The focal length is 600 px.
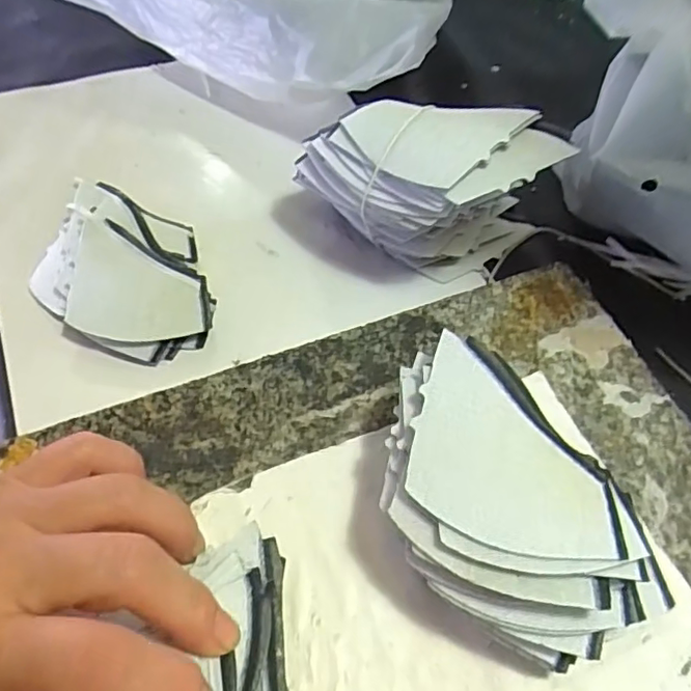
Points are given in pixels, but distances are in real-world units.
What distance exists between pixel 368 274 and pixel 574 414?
14.4cm

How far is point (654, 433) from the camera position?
0.265 meters

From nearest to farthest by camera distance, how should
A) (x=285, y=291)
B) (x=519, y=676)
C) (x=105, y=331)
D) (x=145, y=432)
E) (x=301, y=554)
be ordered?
(x=519, y=676) < (x=301, y=554) < (x=145, y=432) < (x=105, y=331) < (x=285, y=291)

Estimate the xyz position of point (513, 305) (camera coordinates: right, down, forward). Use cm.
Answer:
(8.5, -2.0, 30.1)

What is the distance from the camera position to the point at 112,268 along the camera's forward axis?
0.323m

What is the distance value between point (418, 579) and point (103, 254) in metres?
0.235

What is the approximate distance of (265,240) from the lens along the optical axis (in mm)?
363

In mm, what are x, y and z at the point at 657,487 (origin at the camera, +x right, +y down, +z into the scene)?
(132, 60, 251)

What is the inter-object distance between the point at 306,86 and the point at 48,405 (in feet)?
0.804

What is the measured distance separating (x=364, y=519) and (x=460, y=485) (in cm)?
5.9

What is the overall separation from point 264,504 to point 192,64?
32.8 cm

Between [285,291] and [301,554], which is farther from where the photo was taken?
[285,291]

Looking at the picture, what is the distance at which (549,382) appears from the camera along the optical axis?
27.8cm

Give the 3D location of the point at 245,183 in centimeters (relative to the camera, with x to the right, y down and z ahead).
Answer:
(-6.8, -11.0, 40.4)

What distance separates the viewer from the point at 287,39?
0.374 meters

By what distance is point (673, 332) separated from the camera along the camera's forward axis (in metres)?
0.345

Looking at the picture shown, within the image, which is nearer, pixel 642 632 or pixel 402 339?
pixel 642 632

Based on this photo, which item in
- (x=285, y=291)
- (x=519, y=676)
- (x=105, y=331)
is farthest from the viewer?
(x=285, y=291)

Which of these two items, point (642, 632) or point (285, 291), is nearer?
point (642, 632)

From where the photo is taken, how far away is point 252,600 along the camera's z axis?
21.7cm

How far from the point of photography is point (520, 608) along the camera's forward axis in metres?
0.195

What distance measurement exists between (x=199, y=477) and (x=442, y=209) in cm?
17.0

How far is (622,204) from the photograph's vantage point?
28.4 cm
